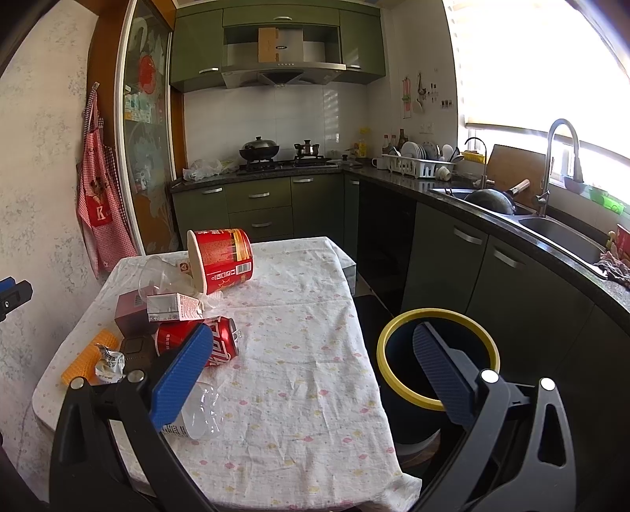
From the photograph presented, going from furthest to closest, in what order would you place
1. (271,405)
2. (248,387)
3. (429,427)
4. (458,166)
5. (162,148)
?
(162,148)
(458,166)
(429,427)
(248,387)
(271,405)

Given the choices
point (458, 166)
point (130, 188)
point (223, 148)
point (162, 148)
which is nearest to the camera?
point (130, 188)

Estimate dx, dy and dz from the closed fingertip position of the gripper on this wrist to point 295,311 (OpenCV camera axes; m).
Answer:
(-0.030, 0.055, 0.277)

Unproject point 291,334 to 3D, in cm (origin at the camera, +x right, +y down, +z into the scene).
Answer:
(-3.1, 11.7, 35.8)

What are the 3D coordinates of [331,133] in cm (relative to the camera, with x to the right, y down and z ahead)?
(17.7, -116.2, 204.7)

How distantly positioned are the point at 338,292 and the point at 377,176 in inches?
42.13

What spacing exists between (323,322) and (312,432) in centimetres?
18.6

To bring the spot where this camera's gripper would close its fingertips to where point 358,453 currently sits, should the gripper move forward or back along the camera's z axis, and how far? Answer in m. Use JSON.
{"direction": "forward", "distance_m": 0.057}

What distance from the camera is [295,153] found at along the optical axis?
6.745 feet

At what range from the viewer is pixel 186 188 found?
1.498 m

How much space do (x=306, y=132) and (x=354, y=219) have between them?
990 mm

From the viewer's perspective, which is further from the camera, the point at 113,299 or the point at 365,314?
the point at 365,314

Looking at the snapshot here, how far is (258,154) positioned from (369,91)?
127.2 cm

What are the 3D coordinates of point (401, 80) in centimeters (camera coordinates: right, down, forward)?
(72.3, -144.6, 148.7)

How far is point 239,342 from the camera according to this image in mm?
341

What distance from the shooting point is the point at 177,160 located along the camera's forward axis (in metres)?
1.627

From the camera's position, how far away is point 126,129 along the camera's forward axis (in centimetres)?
84.5

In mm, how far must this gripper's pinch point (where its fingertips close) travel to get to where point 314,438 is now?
173

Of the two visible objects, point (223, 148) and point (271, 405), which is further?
point (223, 148)

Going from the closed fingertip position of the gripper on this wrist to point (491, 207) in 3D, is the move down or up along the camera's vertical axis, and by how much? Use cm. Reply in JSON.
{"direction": "up", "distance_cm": 22.7}

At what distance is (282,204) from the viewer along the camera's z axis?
1.709m

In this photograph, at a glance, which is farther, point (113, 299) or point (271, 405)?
point (113, 299)

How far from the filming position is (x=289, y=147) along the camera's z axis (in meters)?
2.018

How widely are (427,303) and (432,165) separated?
795 millimetres

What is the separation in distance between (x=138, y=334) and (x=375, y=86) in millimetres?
2393

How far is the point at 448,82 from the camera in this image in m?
1.067

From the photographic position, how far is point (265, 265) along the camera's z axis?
1.815ft
